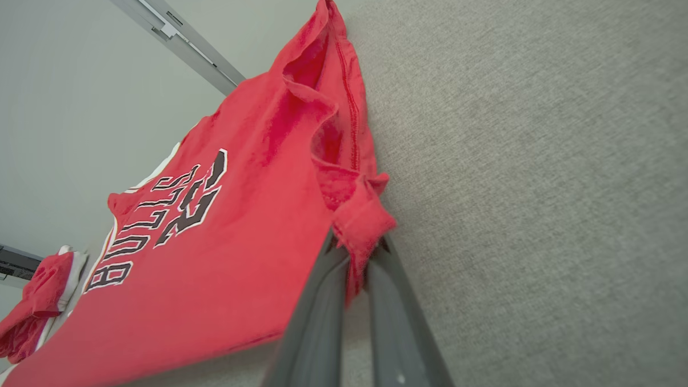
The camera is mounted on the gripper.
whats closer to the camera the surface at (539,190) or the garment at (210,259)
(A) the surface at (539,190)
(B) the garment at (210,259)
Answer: (A) the surface at (539,190)
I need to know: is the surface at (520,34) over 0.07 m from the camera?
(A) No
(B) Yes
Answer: (B) Yes
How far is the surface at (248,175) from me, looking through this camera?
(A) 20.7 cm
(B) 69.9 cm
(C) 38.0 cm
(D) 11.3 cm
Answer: (A) 20.7 cm
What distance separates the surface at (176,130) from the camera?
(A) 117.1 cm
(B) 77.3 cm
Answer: (B) 77.3 cm
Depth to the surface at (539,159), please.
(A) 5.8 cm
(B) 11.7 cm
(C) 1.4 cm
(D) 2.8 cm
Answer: (B) 11.7 cm
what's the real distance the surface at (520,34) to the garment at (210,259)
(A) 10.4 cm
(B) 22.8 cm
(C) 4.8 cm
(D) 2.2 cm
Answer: (B) 22.8 cm
